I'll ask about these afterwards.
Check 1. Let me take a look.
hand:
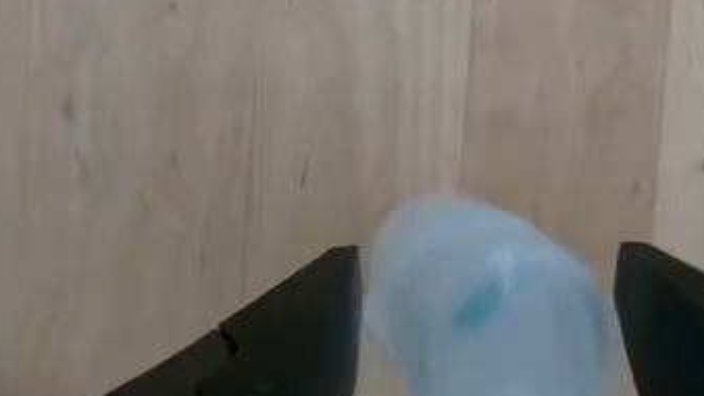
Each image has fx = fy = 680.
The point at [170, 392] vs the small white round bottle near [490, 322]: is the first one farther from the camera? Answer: no
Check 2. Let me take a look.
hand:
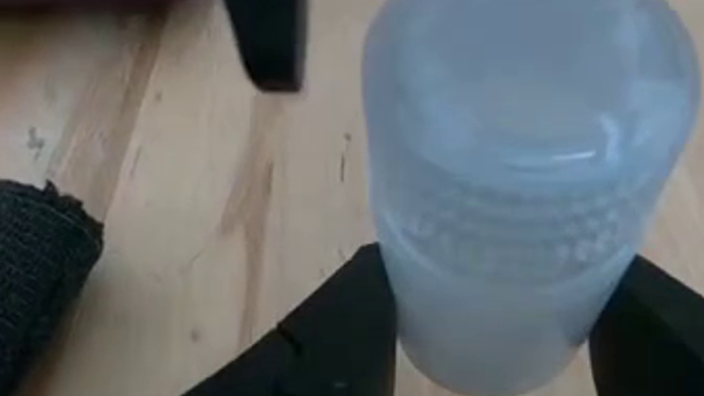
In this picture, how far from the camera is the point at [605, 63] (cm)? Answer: 6.3 cm
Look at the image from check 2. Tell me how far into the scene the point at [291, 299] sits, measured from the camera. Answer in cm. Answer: 19.0 cm
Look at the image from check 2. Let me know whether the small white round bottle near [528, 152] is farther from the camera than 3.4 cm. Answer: yes
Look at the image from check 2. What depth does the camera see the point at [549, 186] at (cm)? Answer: 6.0 cm
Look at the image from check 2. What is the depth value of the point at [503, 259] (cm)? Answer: 6.8 cm
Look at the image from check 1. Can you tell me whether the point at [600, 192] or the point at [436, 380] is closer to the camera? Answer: the point at [436, 380]
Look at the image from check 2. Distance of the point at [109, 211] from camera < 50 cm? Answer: yes
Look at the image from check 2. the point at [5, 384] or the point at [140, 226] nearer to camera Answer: the point at [5, 384]
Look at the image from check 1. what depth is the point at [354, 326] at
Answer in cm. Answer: 9.9 cm
